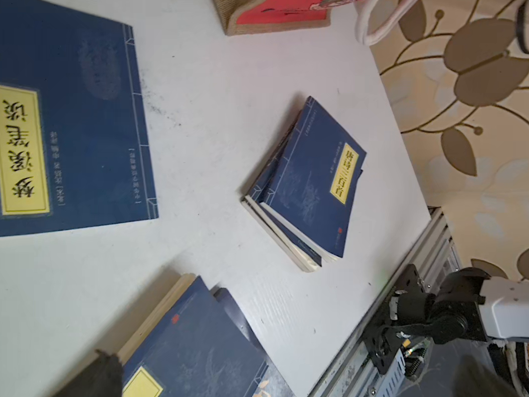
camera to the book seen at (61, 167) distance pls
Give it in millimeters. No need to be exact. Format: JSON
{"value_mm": 268}
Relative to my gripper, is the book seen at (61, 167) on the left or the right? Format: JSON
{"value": "left"}
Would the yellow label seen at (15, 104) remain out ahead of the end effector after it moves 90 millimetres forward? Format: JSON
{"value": true}
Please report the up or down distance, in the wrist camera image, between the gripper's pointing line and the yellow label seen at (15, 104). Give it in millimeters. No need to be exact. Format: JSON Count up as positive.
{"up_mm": 24}
